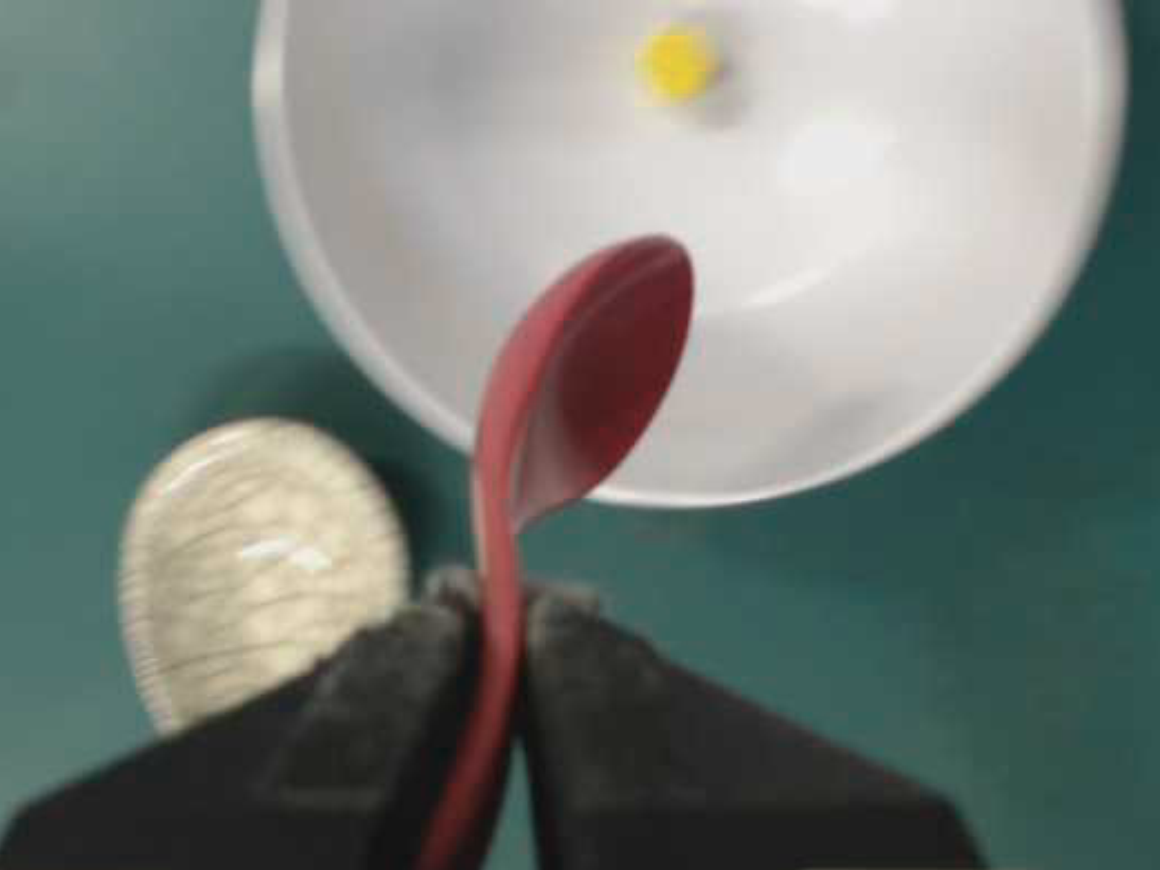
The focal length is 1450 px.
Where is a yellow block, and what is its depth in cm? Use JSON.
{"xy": [675, 61], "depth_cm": 30.2}
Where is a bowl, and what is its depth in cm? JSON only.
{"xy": [372, 268], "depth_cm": 28.5}
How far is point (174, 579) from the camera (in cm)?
33.5
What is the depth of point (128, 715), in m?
0.36
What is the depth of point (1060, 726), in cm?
33.0
